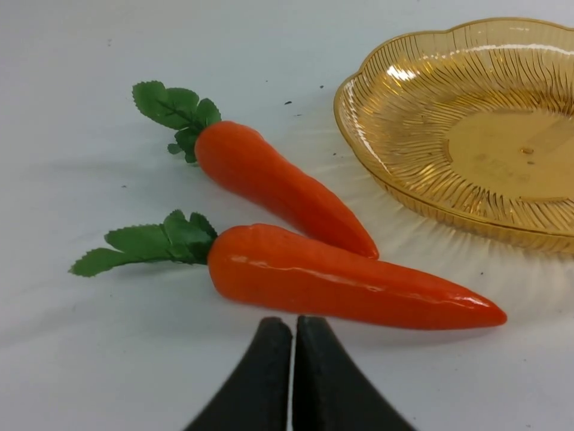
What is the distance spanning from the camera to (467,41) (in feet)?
1.352

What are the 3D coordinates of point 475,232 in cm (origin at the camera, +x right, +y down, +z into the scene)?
(10.3, 0.9, 29.7)

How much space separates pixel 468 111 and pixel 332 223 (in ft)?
0.562

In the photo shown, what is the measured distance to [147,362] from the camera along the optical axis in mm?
258

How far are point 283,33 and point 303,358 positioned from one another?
1.607ft

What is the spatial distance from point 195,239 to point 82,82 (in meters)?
0.283

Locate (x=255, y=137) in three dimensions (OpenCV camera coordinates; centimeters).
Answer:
(-1.8, -4.5, 31.6)

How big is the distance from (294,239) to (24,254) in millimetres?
169

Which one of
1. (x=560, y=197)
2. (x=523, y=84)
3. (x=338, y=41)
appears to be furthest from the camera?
(x=338, y=41)

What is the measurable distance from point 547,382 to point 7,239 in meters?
0.306

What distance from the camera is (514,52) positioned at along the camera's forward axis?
1.334 feet

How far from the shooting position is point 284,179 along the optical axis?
299 millimetres

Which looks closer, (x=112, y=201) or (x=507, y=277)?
(x=507, y=277)

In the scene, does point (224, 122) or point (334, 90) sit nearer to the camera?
point (224, 122)

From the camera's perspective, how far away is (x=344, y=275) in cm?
24.8

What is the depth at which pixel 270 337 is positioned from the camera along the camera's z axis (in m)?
0.103

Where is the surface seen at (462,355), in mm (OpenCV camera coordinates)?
(82, 65, 253)

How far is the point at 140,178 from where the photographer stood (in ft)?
1.214

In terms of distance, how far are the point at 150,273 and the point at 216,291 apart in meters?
0.041

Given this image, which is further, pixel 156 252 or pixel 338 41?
pixel 338 41

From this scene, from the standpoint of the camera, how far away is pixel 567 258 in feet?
0.965

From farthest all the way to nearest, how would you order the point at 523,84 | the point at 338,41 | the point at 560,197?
the point at 338,41
the point at 523,84
the point at 560,197

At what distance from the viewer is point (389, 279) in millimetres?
246
